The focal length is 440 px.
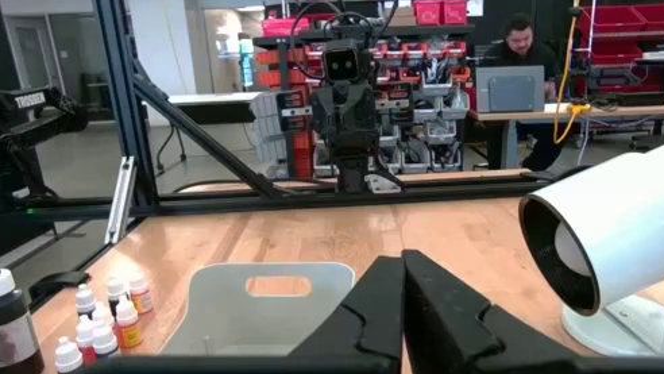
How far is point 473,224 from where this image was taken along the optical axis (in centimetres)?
64.0

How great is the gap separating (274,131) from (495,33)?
2074mm

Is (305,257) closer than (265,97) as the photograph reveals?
Yes

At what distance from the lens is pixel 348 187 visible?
76.4 centimetres

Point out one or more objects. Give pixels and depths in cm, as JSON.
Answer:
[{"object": "laptop", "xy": [510, 89], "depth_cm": 216.0}]

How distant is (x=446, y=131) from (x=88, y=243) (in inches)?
88.25

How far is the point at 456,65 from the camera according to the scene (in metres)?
2.209

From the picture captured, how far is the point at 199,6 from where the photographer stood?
4539 millimetres

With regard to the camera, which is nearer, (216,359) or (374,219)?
(216,359)

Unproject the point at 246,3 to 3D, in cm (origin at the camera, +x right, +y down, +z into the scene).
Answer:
(-86.2, -186.1, 454.0)

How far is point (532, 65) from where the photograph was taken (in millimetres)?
2138

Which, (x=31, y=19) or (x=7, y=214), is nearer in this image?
(x=7, y=214)

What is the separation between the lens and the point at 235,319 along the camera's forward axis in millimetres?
403

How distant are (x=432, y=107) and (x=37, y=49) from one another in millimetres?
4074

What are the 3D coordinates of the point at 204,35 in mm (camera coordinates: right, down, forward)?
(-1293, -1541, 4587)

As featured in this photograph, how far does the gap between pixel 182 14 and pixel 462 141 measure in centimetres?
343.5

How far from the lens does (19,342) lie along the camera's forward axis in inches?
14.55

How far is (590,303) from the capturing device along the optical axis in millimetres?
337
